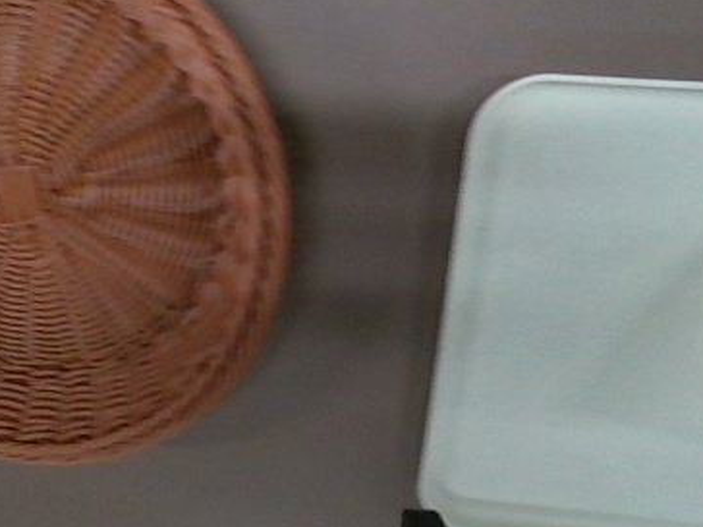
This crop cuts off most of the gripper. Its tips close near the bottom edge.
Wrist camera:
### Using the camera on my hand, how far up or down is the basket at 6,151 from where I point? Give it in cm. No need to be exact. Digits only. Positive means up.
8

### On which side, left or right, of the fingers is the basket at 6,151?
left

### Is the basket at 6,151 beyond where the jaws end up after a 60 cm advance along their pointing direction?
Nope

